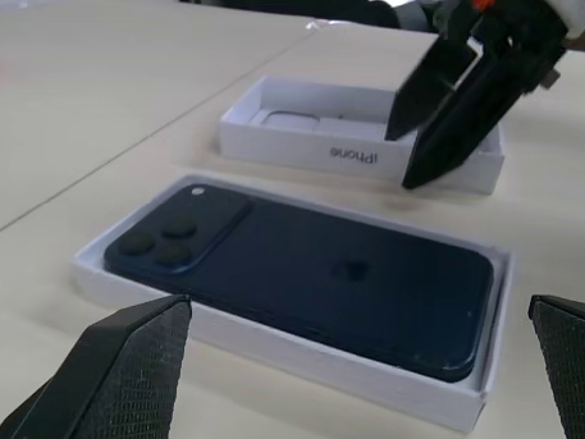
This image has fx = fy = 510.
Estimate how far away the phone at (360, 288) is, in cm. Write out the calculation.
Actual span ≈ 15.8 cm
Opposite edges: (133, 226), (484, 322)
Apparent span = sqrt((484 - 133)^2 + (322 - 226)^2) = 364 px
Depth = focal length * actual span / apparent span = 510 * 15.8 / 364 = 22.1 cm
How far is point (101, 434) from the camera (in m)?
0.06
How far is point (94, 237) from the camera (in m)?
0.27
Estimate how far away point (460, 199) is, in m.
0.31
